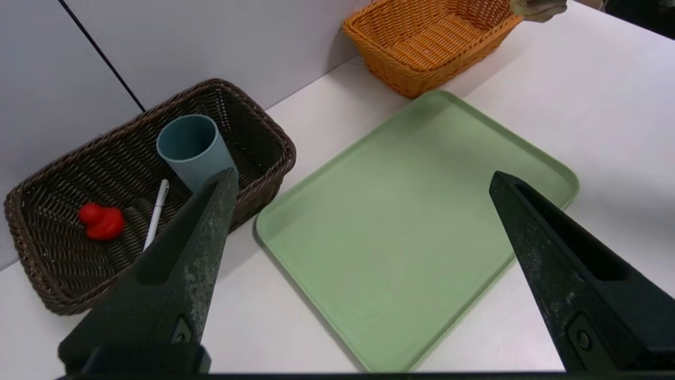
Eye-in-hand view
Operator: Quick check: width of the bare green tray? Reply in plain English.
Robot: 10.7 inches
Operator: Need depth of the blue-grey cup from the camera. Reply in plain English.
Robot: 17.2 inches, roughly.
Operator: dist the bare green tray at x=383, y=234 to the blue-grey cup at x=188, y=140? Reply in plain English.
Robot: Approximately 11.0 inches.
